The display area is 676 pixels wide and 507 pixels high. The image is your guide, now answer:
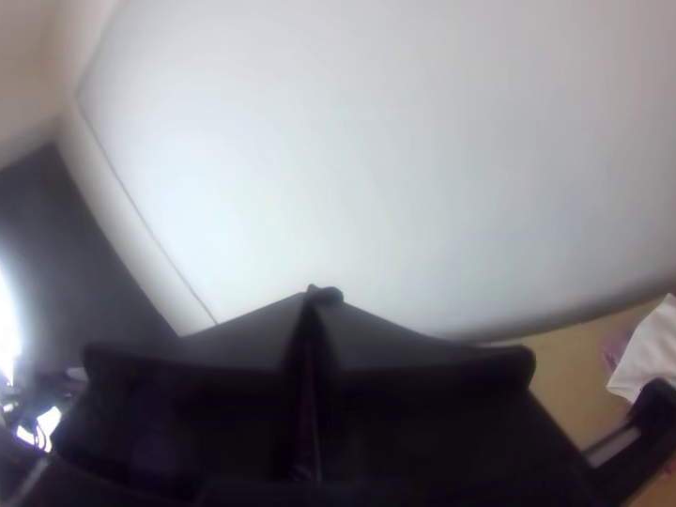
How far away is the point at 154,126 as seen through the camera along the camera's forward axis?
2.699 feet

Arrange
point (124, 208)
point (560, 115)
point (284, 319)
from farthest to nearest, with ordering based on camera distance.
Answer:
point (124, 208), point (560, 115), point (284, 319)

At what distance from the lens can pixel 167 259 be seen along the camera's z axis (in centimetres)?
121.9

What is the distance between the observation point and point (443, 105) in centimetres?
51.4

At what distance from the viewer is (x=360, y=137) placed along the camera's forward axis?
613mm

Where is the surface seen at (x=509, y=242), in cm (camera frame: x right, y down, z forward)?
(36.2, -1.4, 61.3)

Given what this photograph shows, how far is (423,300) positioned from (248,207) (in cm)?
52.4

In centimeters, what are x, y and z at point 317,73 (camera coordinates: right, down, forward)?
(-3.5, -35.3, 56.4)

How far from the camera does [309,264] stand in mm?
874

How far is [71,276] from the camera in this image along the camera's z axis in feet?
4.218

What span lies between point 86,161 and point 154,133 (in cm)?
66.5

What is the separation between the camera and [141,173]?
0.976m

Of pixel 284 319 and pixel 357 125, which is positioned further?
pixel 357 125

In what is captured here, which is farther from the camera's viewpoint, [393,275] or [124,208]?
[124,208]

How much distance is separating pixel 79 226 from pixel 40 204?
274 mm

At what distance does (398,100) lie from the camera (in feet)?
1.775

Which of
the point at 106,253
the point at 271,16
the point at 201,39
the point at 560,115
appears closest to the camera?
the point at 560,115

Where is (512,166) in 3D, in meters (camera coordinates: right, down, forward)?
(0.330, -0.152, 0.526)

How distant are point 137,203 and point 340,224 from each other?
877mm

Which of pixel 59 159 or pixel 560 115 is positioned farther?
pixel 59 159

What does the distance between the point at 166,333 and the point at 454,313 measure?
5.329 feet

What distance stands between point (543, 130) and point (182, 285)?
54.42 inches

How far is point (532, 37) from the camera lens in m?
0.376
